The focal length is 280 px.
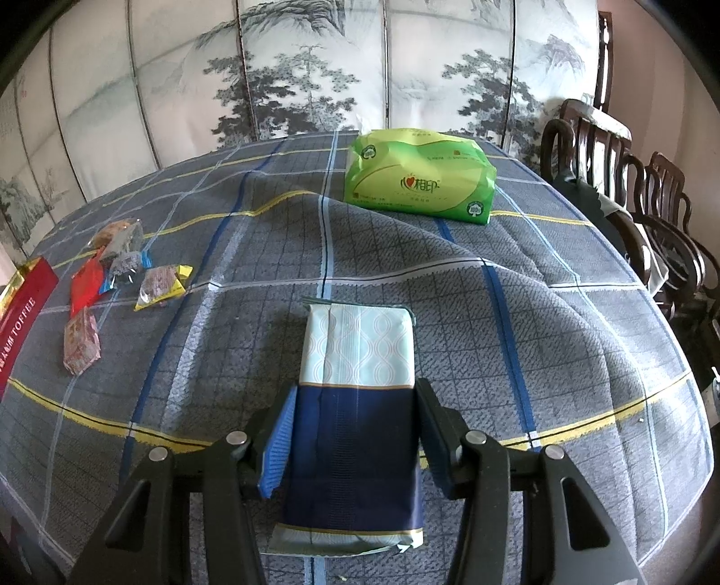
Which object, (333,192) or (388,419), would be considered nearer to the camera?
(388,419)

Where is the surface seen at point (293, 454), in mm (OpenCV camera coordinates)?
(-23, 54, 92)

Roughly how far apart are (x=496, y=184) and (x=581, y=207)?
644 mm

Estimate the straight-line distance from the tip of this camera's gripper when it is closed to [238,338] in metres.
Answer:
0.07

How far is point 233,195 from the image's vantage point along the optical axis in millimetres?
277

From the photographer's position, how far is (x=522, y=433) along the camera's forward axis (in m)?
0.10

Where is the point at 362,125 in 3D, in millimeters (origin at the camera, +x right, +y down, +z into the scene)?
(27, -690, 865)

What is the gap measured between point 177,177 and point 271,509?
1.735ft

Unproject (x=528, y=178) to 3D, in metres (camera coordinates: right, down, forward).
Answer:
(0.257, -0.197, 0.317)

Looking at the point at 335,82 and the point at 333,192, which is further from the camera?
the point at 335,82

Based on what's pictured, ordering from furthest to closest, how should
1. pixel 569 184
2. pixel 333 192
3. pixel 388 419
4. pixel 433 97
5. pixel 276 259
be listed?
pixel 433 97 > pixel 569 184 > pixel 333 192 > pixel 276 259 > pixel 388 419

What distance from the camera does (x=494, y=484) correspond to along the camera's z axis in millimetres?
52

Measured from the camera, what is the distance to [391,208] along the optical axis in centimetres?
22.7

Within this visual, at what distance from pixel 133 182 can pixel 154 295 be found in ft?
1.98

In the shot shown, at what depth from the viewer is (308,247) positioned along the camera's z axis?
0.20m

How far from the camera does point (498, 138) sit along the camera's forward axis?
0.87 m

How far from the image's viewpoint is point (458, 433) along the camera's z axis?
0.249 feet

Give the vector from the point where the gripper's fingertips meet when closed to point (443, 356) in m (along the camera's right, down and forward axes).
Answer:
(0.045, -0.013, 0.008)

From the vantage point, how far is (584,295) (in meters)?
0.16

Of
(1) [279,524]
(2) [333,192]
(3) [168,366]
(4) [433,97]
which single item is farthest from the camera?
(4) [433,97]

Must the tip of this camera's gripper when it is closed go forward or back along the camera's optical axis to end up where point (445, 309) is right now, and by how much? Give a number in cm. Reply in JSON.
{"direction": "forward", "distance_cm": 2.2}

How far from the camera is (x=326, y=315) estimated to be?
132 mm

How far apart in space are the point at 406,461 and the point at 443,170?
207mm

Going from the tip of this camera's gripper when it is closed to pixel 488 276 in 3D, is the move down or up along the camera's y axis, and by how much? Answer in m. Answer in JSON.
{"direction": "up", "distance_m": 0.057}

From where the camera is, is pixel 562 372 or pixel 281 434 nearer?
pixel 281 434

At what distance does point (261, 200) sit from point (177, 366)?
18.6 cm

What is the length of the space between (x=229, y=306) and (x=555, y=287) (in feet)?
0.75
